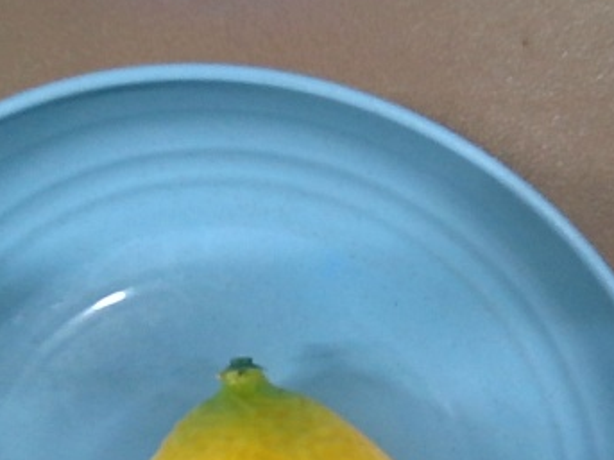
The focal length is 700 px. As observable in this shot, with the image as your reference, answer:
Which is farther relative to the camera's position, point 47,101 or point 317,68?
point 317,68

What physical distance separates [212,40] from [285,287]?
2.15 inches

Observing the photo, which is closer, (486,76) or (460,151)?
(460,151)

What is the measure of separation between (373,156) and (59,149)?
0.06 metres

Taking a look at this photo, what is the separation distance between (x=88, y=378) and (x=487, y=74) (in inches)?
4.16

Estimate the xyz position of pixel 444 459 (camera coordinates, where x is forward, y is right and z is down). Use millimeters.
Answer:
(139, 29, 48)

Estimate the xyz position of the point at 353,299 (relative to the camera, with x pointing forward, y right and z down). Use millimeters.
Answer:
(140, 10, 14)

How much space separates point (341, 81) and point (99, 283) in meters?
0.07

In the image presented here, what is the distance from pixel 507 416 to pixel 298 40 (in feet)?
0.29

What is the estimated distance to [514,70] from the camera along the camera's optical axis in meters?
0.15

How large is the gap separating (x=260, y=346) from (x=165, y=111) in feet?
0.16

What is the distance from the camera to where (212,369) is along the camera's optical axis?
0.472 feet

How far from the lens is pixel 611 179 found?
0.478 feet

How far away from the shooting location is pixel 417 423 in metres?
0.14

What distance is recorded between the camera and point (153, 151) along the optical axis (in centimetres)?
13.7

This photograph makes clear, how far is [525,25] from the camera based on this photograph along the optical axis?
0.481 feet

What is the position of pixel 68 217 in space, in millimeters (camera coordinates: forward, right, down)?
(142, -47, -2)

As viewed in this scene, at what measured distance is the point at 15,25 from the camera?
15.5 centimetres

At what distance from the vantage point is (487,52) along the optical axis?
5.80 inches

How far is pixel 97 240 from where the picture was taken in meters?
0.14
